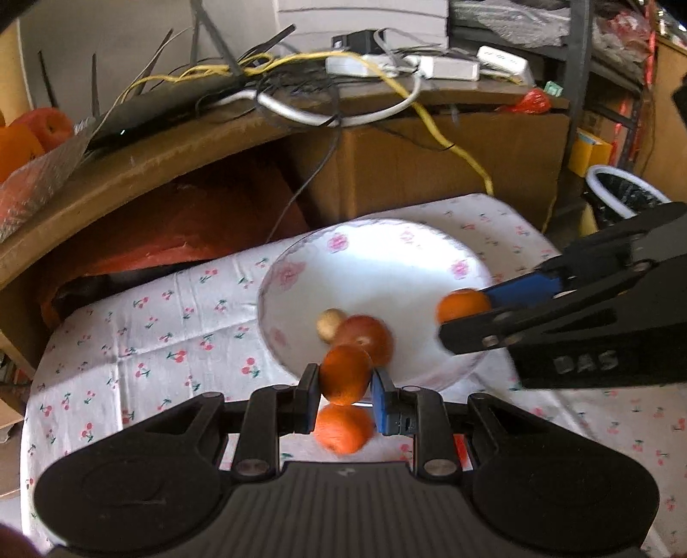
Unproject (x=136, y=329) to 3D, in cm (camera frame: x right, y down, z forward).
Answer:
(-20.0, 3.1, 25.9)

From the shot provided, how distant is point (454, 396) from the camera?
20.9 cm

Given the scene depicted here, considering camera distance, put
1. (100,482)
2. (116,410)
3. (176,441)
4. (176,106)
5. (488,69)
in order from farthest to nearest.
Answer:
(488,69) → (176,106) → (116,410) → (176,441) → (100,482)

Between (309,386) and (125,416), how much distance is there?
0.613ft

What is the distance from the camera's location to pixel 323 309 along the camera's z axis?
26.2cm

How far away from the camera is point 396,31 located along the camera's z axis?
491mm

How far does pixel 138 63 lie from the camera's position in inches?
13.79

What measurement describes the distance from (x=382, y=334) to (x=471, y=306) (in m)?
0.06

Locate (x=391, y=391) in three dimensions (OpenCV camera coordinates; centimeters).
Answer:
(1.8, 3.6, 11.7)

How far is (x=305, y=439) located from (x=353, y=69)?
46.8 cm

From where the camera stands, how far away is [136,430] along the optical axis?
0.205 feet

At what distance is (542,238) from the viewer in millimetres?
316

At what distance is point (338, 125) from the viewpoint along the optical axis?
23.2 centimetres

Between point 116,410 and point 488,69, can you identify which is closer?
point 116,410

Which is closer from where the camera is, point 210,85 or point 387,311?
point 387,311

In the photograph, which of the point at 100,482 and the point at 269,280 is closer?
the point at 100,482

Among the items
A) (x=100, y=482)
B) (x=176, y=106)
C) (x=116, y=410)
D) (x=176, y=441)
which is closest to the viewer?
(x=100, y=482)

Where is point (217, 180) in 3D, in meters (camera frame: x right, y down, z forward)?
(-0.158, -0.145, 0.354)

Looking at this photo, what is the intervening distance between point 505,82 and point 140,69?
63.8 cm

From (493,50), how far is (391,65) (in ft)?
0.88

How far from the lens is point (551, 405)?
0.19 meters

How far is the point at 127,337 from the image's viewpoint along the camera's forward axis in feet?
0.83

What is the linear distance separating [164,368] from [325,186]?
0.27 meters
